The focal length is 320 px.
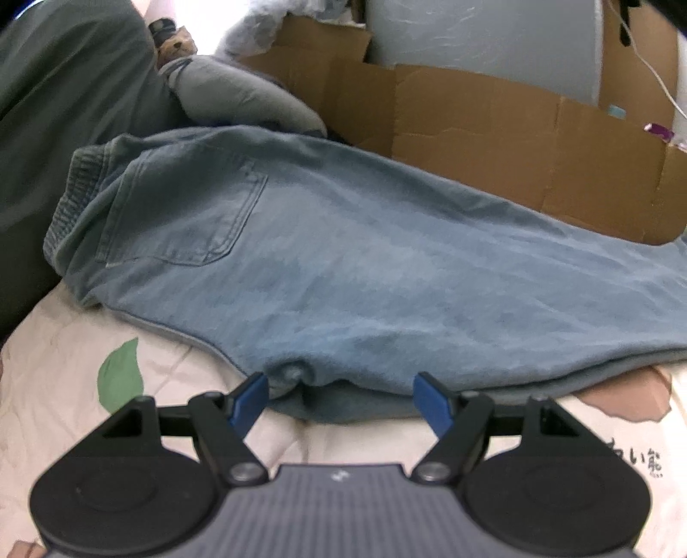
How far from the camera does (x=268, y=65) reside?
47.0 centimetres

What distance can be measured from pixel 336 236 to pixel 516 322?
0.171 meters

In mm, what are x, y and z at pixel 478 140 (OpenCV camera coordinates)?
(232, -271, 468)

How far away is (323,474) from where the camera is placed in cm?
6.0

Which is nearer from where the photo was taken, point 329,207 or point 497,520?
point 497,520

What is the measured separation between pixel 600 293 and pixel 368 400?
10.41 inches

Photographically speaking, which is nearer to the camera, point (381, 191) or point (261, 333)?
point (261, 333)

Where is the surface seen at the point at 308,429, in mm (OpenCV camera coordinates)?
(-22, 79, 176)

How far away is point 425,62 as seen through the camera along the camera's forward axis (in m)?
0.451

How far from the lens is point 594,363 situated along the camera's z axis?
0.563ft

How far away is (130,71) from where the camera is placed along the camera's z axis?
27.5cm

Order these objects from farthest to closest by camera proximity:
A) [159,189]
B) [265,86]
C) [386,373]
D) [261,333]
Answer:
[265,86] → [159,189] → [261,333] → [386,373]

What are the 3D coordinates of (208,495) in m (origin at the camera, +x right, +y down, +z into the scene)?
(-0.027, 0.039, 0.049)

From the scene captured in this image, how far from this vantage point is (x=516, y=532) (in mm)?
38

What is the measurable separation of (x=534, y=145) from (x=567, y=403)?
0.429 m

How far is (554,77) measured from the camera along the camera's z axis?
36.0cm

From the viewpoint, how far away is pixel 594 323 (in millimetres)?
217

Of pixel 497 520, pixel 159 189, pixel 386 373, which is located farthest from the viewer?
pixel 159 189

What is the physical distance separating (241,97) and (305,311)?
0.957 ft

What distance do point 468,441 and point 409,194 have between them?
0.984 ft

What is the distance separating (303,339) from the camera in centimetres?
18.2

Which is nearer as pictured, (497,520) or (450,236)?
(497,520)

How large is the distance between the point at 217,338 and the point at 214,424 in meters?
0.134
